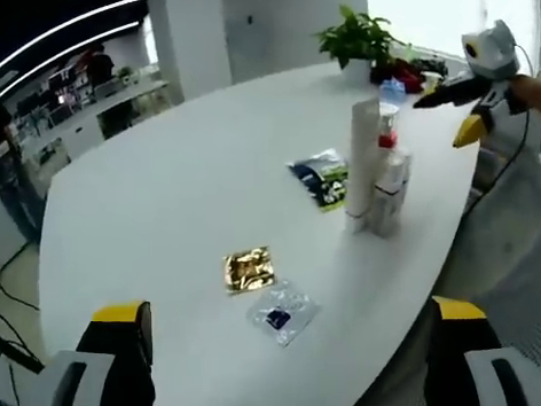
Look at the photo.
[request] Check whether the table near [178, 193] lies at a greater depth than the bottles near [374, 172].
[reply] yes
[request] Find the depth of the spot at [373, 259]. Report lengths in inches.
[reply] Maybe 11.5in.
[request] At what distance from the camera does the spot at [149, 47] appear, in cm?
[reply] Estimated at 420.5cm.
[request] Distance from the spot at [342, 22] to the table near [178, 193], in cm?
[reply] Close to 250.9cm.
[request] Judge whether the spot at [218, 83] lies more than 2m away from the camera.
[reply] yes
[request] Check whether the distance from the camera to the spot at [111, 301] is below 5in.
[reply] no
